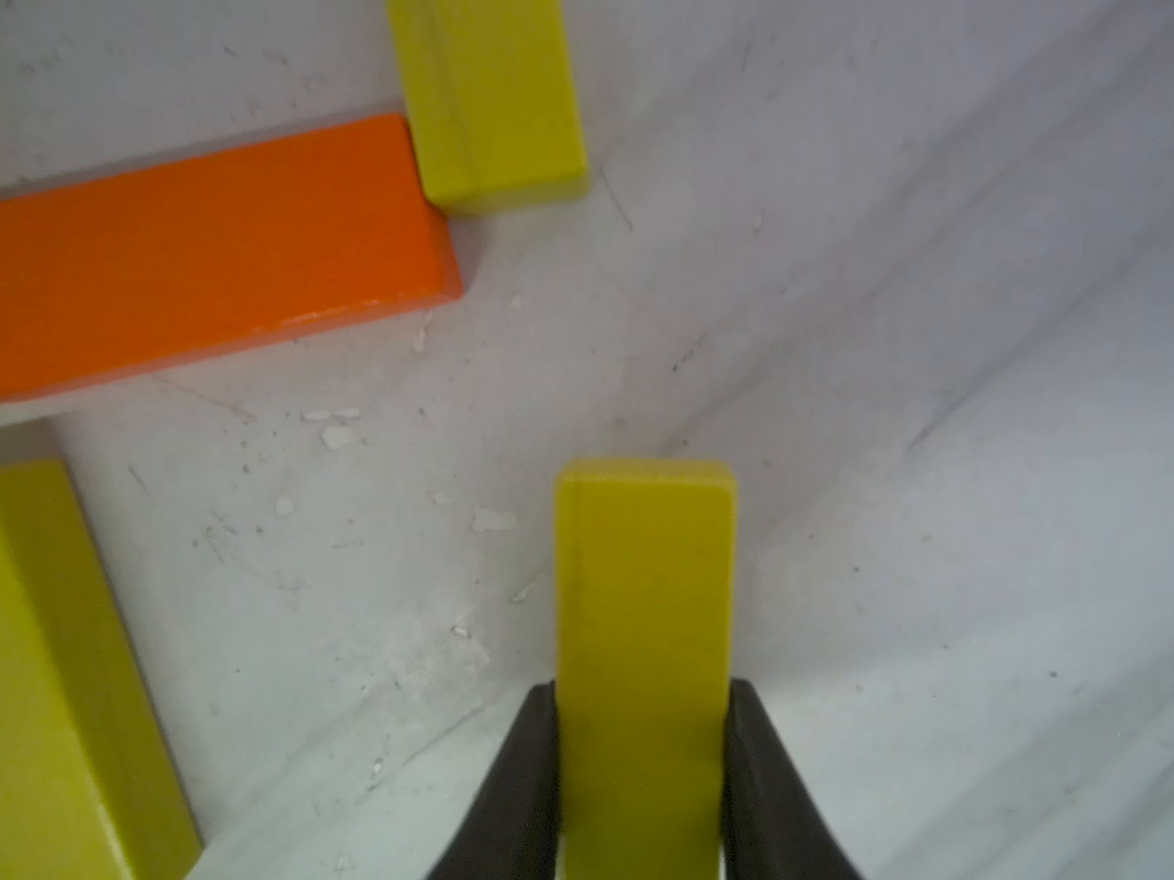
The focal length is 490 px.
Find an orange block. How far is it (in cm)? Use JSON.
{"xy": [118, 276], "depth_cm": 8.4}
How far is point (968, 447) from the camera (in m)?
0.111
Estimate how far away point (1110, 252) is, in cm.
10.7
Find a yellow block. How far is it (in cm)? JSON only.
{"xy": [666, 704], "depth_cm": 8.0}
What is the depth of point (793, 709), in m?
0.117
